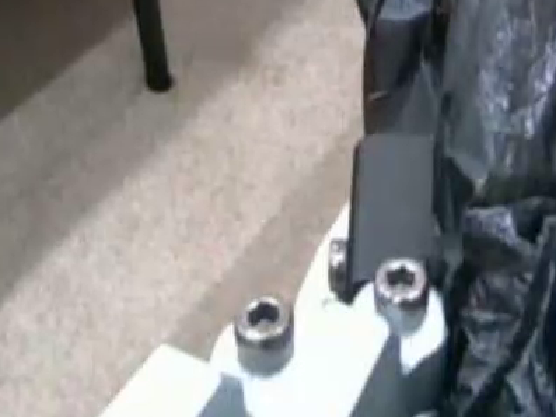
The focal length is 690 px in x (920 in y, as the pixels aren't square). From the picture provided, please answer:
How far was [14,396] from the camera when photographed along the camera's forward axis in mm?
542

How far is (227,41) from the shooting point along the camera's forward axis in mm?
770

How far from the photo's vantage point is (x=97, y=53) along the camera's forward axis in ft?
2.50

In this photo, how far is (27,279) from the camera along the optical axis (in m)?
0.60

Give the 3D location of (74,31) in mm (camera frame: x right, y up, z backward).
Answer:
(-219, 148, -785)

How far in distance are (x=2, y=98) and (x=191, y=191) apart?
0.720ft

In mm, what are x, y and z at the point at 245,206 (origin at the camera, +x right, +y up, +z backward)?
(-26, 3, -636)

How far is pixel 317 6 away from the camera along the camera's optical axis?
2.645 ft

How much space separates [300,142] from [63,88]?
247mm

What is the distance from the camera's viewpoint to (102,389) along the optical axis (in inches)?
21.28

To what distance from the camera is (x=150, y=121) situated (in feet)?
2.30

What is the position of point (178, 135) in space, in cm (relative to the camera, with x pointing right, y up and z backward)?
(-9.4, 5.5, -68.9)

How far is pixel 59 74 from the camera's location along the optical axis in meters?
0.74

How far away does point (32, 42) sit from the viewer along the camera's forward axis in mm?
777
